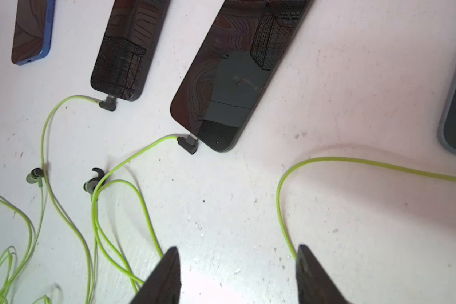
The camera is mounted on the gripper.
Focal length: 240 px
Please estimate the fingertips' distance from the blue phone located at (31, 34). Use centimetres. Answer in a sentence.
Measured at the fingertips, my distance to the blue phone located at (31, 34) is 39.9 cm.
